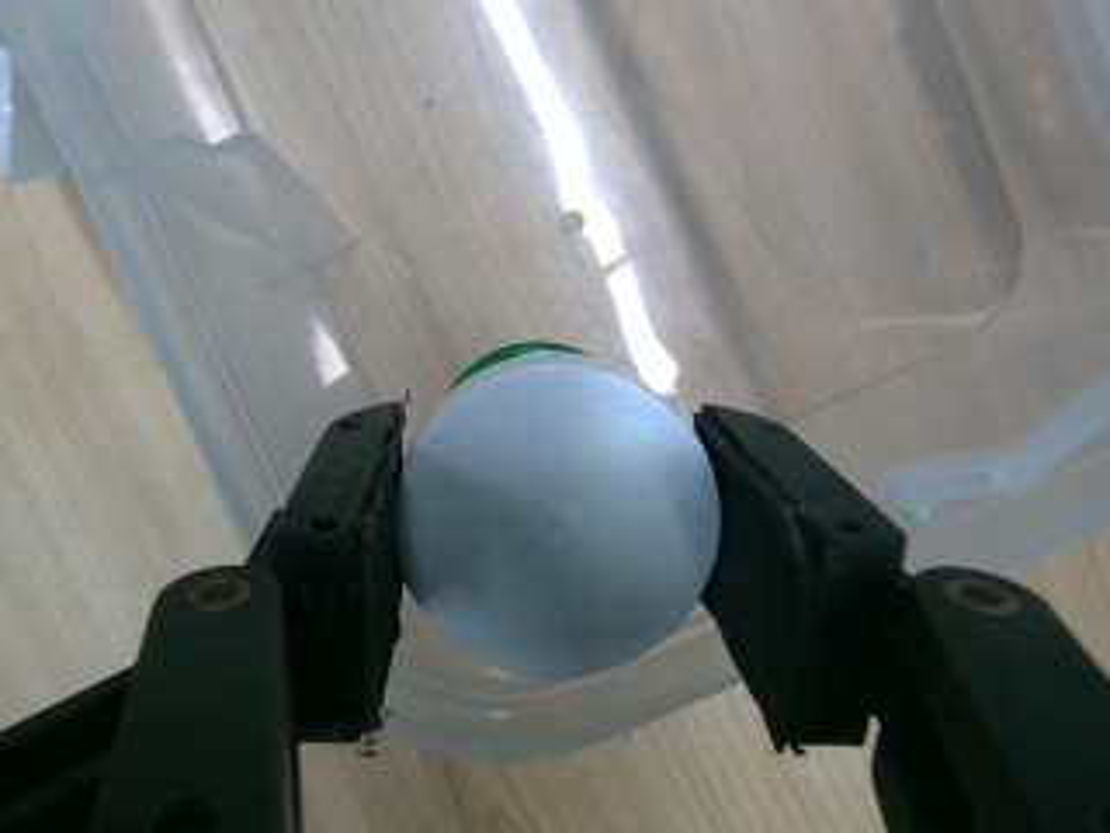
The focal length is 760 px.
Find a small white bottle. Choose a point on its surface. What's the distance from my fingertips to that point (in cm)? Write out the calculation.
Where the fingertips would meet: at (544, 459), depth ≈ 11.2 cm
Small white bottle: at (556, 529), depth ≈ 8.5 cm
Forward = object depth − fingertip depth = 8.5 − 11.2 = -2.7 cm
Right of the fingertips ≈ -0.1 cm
Down from the fingertips ≈ 0.6 cm
Total distance = √(forward² + right² + down²) = √((-2.7)² + (-0.1)² + 0.6²) = 2.8 cm
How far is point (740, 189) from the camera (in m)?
0.199
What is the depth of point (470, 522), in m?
0.086
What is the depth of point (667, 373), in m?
0.203
